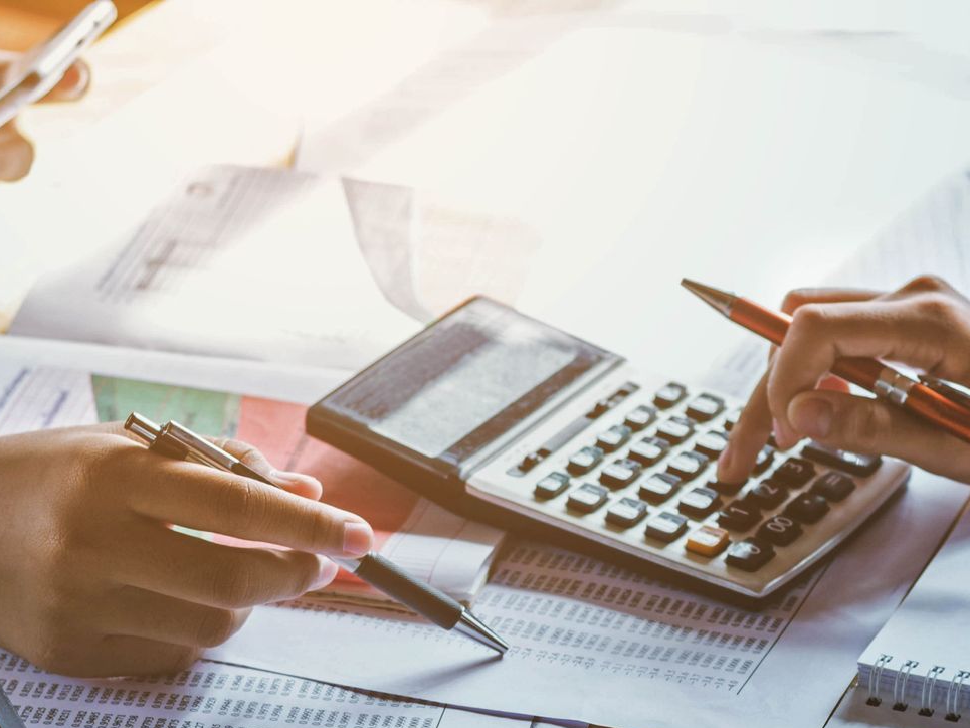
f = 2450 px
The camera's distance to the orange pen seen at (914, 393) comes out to 0.737 metres.
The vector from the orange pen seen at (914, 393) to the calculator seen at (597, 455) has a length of 0.097 metres.
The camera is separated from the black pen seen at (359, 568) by 0.708 metres.
